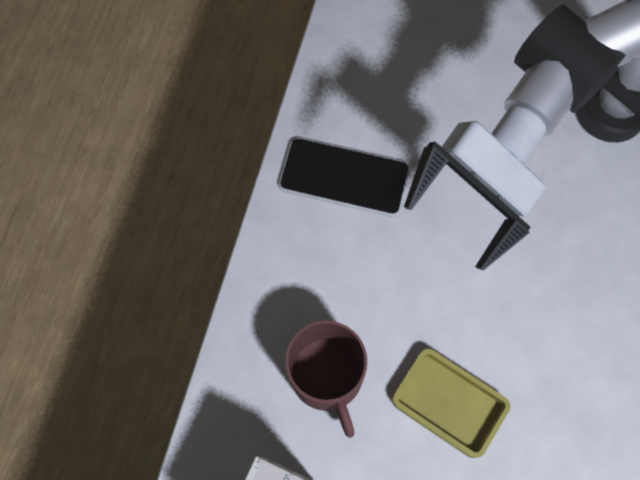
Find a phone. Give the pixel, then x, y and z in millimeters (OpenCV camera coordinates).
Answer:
[344, 177], at (31, -79, 927)

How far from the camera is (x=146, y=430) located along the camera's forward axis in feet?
4.713

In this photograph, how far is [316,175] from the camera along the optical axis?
92.8 cm

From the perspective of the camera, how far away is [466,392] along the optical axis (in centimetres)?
84.9

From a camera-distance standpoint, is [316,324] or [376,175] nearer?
[316,324]

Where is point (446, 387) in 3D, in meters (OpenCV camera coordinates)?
(0.147, 0.171, 0.851)

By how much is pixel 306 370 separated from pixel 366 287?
124mm

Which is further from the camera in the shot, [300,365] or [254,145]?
[254,145]

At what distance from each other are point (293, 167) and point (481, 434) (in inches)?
15.48

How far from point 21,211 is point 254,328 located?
915mm

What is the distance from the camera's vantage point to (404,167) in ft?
3.051

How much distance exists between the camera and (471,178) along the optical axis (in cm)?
66.4

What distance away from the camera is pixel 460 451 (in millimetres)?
829

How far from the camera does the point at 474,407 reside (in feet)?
2.769

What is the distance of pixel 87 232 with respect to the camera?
156.2cm

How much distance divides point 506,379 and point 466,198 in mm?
228

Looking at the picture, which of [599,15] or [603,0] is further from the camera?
[603,0]

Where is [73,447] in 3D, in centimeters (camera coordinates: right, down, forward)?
(-48.0, 40.4, 142.8)
